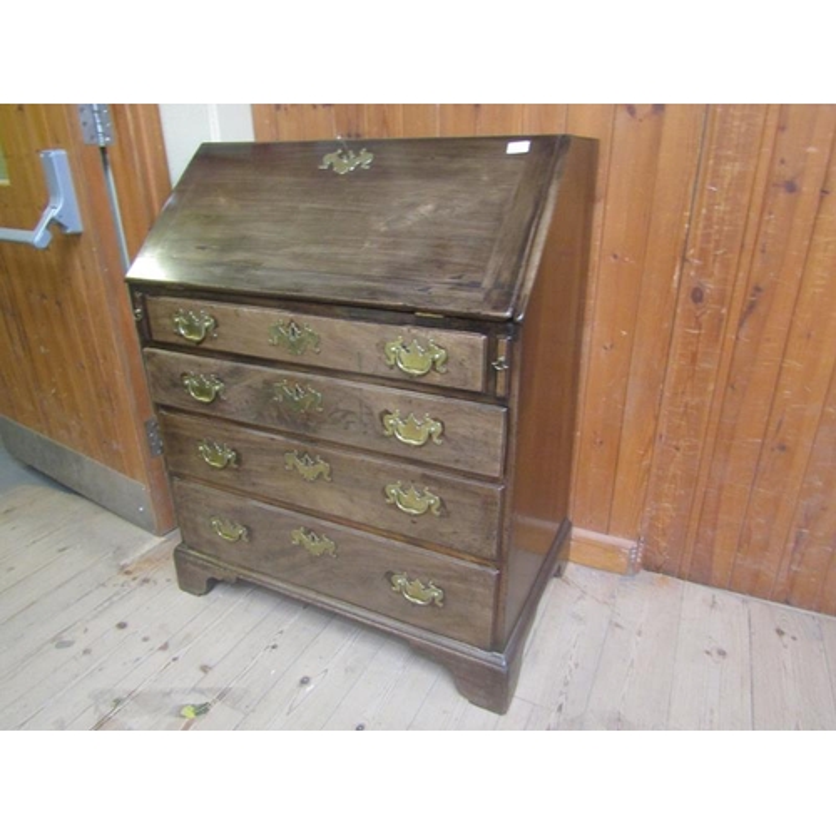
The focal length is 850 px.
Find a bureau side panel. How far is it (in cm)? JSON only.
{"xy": [549, 390], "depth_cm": 173.7}
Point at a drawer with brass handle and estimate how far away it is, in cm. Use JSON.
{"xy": [340, 410], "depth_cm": 164.2}
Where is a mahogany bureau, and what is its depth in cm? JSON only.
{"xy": [373, 377], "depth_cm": 158.3}
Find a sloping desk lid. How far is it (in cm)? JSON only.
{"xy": [358, 221], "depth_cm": 164.8}
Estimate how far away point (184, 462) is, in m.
1.933
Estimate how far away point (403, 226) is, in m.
1.604
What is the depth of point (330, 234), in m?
1.650
